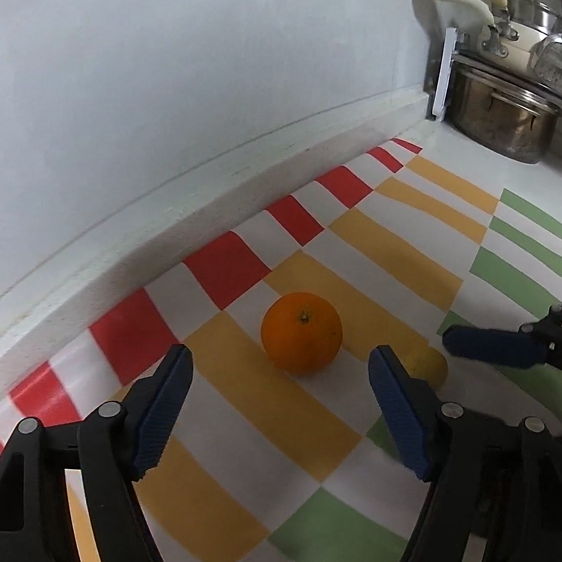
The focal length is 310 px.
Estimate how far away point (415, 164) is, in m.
0.304
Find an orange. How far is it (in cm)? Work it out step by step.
Location: (302, 328)
Endpoints: (264, 316), (338, 350)
Size in pixels = sqrt((338 - 264)^2 + (350 - 316)^2) = 81 px
Physical size ≈ 4.0 cm
Distance = focal length * physical size / size in pixels = 310 * 4.0 / 81 = 15.3 cm
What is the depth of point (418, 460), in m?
0.065
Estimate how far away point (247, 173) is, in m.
0.208
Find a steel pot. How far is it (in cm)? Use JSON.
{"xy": [497, 113], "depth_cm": 32.2}
